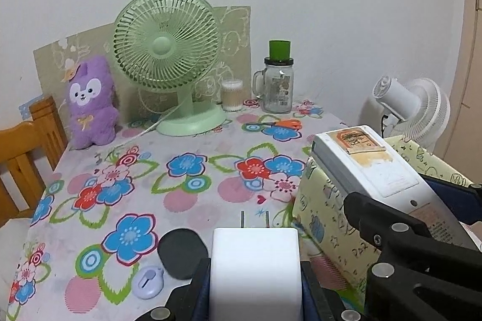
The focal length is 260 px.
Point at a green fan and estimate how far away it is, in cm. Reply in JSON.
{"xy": [167, 33], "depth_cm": 36.3}
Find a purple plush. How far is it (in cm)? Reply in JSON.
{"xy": [94, 117], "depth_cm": 49.5}
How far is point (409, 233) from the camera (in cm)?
8.1
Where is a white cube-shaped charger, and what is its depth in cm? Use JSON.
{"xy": [255, 264], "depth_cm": 10.5}
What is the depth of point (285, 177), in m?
0.417
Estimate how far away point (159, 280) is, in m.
0.264
